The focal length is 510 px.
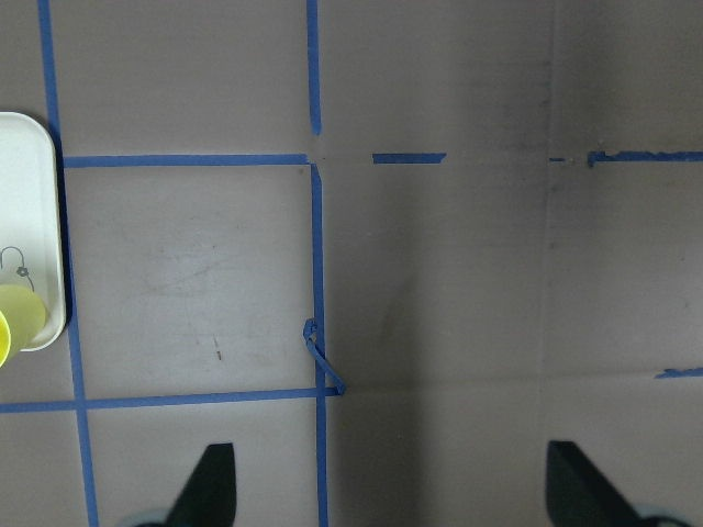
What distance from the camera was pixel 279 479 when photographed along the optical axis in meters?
0.541

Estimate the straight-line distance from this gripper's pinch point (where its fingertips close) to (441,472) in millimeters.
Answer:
442

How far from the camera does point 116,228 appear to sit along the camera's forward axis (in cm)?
48.7

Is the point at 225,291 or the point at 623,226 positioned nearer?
the point at 225,291

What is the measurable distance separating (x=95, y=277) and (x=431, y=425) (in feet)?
1.234

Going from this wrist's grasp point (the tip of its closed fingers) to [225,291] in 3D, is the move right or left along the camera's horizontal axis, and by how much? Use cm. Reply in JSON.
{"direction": "left", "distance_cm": 14.2}

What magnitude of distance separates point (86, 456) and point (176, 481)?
9.4 cm

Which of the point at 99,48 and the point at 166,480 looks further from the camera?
the point at 166,480

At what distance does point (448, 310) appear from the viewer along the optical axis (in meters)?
0.534

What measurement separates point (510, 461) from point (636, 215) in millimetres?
301

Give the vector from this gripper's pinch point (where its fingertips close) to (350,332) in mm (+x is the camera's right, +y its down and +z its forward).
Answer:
(-17, 13, 366)

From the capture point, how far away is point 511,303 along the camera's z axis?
540 mm

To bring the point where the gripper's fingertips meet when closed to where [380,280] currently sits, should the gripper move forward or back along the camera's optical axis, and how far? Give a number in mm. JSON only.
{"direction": "forward", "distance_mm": 361}

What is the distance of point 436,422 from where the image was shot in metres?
0.550

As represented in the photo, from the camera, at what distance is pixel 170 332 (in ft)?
1.664

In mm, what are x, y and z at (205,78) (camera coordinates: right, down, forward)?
(-141, -173, 476)

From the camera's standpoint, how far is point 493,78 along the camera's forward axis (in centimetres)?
50.3

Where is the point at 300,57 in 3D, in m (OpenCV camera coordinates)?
(-0.053, -0.195, 0.482)

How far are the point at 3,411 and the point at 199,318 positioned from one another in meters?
0.213

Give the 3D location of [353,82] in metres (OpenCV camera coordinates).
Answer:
(-0.003, -0.174, 0.490)

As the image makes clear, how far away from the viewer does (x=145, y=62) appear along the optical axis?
18.44 inches

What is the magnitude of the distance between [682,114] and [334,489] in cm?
54.2

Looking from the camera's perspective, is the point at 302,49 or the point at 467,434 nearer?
the point at 302,49

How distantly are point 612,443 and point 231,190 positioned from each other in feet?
1.650

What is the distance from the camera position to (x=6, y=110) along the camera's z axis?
462mm
